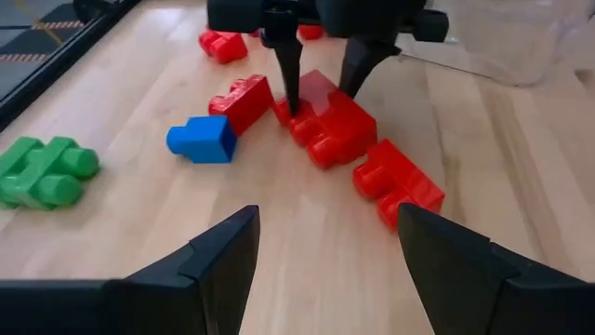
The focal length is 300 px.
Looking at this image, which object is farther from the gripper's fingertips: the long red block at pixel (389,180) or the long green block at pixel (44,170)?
The long green block.

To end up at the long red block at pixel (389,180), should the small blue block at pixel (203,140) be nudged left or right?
Right.

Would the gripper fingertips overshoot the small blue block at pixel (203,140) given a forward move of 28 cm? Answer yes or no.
Yes.

